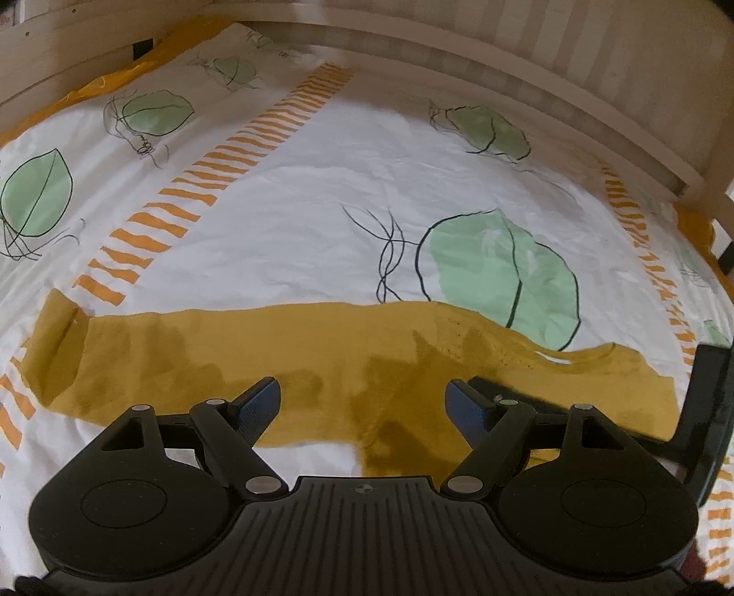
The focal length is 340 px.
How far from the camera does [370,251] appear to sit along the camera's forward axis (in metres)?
0.402

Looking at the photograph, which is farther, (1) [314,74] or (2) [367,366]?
(1) [314,74]

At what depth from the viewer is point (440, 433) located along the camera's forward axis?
26.0cm

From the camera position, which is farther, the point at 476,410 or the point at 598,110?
the point at 598,110

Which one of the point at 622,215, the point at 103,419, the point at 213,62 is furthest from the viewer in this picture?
the point at 622,215

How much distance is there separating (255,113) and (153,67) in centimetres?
30.2

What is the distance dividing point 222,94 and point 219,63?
0.128 m

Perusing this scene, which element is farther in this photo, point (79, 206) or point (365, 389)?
point (79, 206)

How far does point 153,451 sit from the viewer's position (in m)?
0.066

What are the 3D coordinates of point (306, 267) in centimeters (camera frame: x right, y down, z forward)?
(-5.9, -4.3, 35.9)

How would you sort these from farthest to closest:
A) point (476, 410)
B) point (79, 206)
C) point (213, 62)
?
point (213, 62) > point (79, 206) > point (476, 410)

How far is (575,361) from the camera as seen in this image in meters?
0.338

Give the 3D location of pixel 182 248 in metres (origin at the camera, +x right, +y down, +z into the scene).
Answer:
(-0.198, -0.067, 0.338)

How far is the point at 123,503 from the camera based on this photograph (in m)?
0.046

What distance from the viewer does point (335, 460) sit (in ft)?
0.767

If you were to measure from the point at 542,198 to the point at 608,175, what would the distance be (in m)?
0.415

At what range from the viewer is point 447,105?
76.6 centimetres

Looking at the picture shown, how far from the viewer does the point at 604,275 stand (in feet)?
1.512

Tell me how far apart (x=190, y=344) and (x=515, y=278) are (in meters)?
0.371

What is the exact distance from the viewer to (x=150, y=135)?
439mm

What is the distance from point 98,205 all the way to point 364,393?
0.427 meters

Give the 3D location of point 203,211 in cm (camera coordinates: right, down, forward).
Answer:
(-19.6, -12.1, 38.1)

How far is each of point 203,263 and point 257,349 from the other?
0.416 feet
